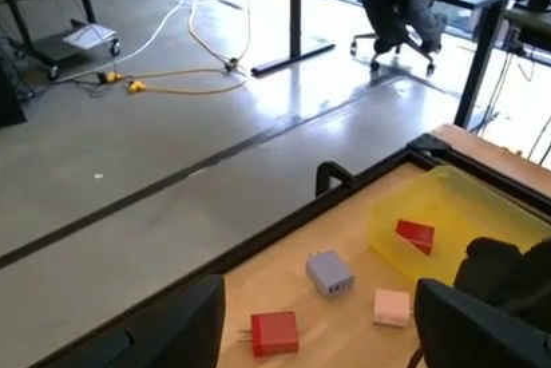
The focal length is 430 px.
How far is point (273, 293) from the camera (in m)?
0.60
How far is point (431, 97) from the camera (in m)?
2.75
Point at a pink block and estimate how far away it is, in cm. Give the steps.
Position in the image: (391, 300)
Endpoints: (391, 324), (393, 290)
Span in pixels = √((393 − 391)² + (324 − 290)²) = 34 px
Real span ≈ 4.3 cm
Distance = focal length × real span / span in pixels = 430 × 4.3 / 34 = 54.4 cm
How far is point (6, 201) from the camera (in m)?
2.03
